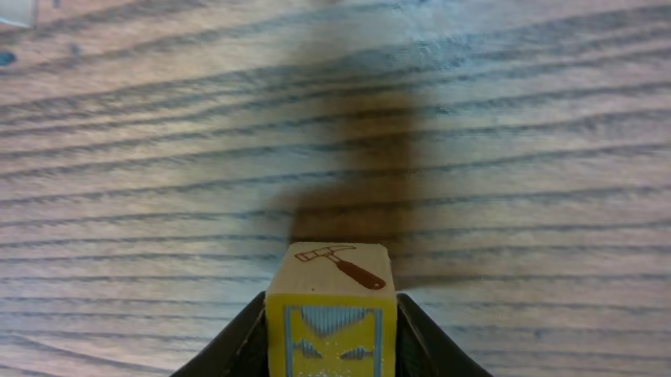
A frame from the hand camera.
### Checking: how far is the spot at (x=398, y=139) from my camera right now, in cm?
9.6 cm

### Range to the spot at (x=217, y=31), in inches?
3.7 in

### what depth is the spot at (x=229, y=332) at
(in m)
0.069 m

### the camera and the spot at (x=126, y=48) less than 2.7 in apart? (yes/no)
no

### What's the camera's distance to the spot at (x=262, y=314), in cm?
7.8 cm

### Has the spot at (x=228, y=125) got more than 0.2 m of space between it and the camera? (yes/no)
no

